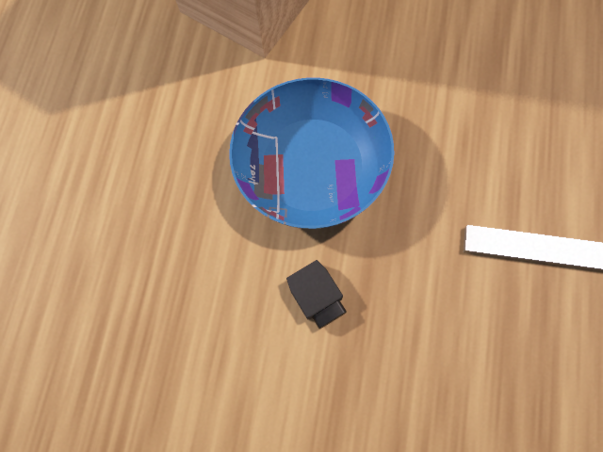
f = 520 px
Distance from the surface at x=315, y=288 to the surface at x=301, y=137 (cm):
8.3 centimeters
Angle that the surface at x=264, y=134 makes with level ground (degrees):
41 deg
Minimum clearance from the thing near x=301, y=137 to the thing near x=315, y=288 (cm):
1.6 centimeters
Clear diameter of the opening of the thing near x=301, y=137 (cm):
7.9 centimeters
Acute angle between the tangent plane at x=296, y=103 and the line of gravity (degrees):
43 deg
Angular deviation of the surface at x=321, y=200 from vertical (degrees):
90 deg
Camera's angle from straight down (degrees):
17 deg
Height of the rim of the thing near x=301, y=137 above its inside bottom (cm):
1.8 centimeters
